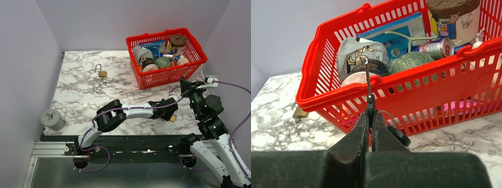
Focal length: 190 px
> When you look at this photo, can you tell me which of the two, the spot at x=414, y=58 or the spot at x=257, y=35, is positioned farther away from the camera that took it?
The spot at x=257, y=35
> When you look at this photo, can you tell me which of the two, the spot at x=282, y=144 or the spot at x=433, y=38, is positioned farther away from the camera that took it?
The spot at x=282, y=144
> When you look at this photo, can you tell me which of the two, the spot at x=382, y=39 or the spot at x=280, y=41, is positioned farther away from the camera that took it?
The spot at x=280, y=41
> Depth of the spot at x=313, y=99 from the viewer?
Around 32.7 cm
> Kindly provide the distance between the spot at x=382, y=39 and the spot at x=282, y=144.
Around 46.0 cm
